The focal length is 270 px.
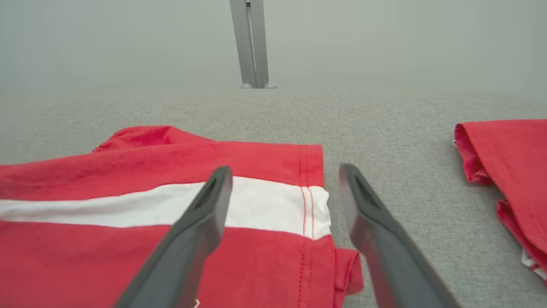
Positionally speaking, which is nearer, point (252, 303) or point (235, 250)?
point (252, 303)

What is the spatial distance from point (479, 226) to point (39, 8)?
3.393 ft

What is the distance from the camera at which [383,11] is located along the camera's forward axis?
58.6 cm

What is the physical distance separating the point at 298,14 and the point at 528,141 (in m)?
0.518

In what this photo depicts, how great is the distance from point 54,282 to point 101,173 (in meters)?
0.082

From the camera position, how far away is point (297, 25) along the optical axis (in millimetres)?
633

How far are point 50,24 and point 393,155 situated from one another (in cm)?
93.3

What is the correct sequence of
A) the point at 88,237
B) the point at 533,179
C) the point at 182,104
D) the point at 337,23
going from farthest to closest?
the point at 337,23 > the point at 182,104 > the point at 533,179 > the point at 88,237

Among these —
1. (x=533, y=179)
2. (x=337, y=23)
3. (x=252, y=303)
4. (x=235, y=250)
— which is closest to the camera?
(x=252, y=303)

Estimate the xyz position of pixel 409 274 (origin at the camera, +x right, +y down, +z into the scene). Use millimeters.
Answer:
(33, 29, 65)

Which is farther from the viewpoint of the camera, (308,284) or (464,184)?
(464,184)

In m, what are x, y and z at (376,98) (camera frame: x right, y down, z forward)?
(0.154, -0.083, 0.396)

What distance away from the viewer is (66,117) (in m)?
0.389

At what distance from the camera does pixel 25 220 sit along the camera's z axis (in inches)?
7.77

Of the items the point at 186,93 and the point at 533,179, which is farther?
the point at 186,93

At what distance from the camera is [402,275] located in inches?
2.56

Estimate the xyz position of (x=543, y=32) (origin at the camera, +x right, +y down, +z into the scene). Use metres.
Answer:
(0.604, -0.271, 0.561)

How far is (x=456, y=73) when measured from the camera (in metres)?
0.647

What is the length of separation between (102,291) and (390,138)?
0.985 feet

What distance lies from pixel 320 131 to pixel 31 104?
19.33 inches

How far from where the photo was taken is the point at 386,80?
2.240ft

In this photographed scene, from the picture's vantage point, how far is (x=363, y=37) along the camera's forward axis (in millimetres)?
627

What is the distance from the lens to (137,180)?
21.3 centimetres
